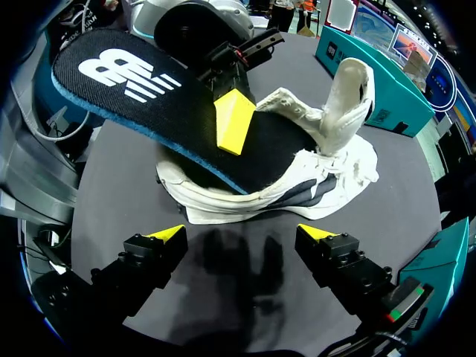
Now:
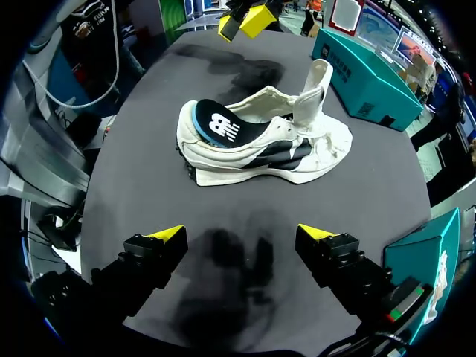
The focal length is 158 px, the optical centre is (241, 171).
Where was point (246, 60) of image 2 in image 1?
hidden
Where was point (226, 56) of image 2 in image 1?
hidden
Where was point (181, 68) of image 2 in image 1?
hidden
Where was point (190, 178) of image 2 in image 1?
[179, 212]
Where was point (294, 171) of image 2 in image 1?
[312, 207]
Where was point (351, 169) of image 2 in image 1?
[370, 192]
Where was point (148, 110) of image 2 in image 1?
hidden
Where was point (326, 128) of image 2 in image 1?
[354, 153]
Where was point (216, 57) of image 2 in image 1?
hidden
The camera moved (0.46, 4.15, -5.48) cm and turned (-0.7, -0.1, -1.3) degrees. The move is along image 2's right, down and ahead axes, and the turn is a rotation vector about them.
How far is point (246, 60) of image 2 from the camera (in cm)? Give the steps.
Match in image 1: hidden, so can't triangulate
Estimated depth ≈ 41.4 cm
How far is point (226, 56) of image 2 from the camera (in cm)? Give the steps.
Match in image 1: hidden, so can't triangulate
Estimated depth ≈ 42.6 cm
